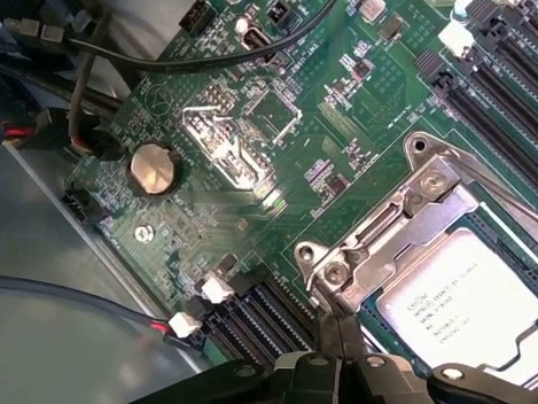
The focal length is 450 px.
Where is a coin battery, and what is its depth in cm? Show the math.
Pixel: (154, 169)
Opposite edges: (138, 146), (170, 188)
Span in pixels = √((170 − 138)² + (188 − 146)²) = 53 px
True span ≈ 2.1 cm
Depth = focal length × true span ÷ span in pixels = 450 × 2.1 ÷ 53 = 17.8 cm
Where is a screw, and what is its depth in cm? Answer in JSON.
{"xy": [333, 271], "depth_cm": 16.2}
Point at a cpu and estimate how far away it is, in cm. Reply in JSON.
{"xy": [468, 301], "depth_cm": 14.8}
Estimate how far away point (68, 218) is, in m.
0.189
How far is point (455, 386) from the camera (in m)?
0.099
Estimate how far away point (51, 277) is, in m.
0.162
